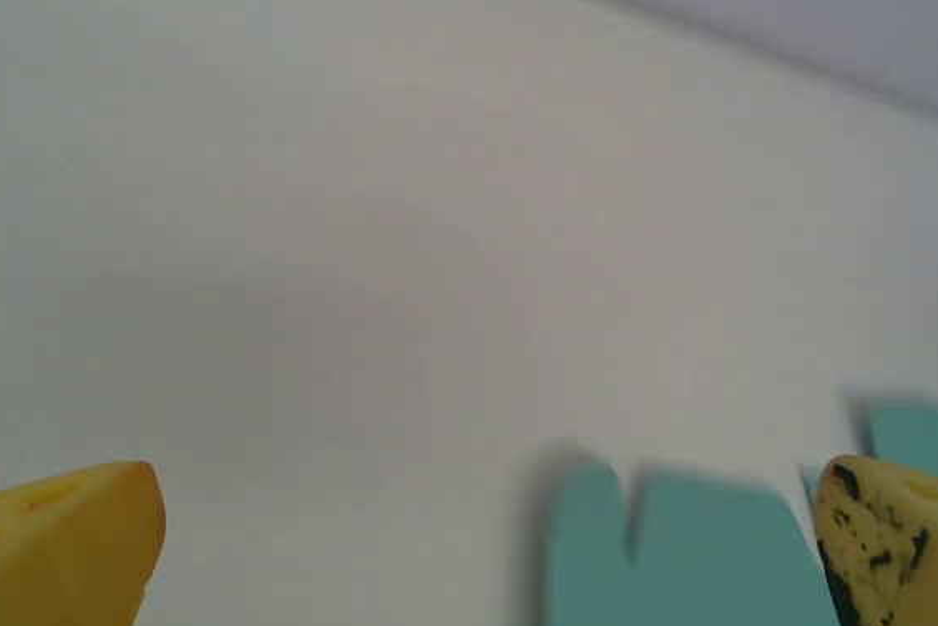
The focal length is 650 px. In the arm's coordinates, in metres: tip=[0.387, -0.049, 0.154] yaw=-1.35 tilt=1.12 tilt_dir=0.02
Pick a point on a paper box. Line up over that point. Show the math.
Paper box: pixel (684, 568)
Where the gripper would land: (313, 610)
Gap right in the picture ≈ 0.143 m
Gap up in the picture ≈ 0.021 m
Picture right, in the arm's axes = (cos(yaw), sin(yaw)) = (cos(-1.35), sin(-1.35)) = (0.219, -0.976)
Picture up, in the arm's axes = (-sin(yaw), cos(yaw)) = (0.976, 0.219)
Move = gap right · picture right + gap up · picture up = 0.143 · (0.219, -0.976) + 0.021 · (0.976, 0.219) = (0.052, -0.135) m
Goal = tip + move = (0.387, -0.049) + (0.052, -0.135) = (0.439, -0.184) m
Distance to move = √(0.052² + (-0.135)²) = 0.145 m
Lined up to begin with (within 0.02 m)? 0.145 ≥ 0.02, so no
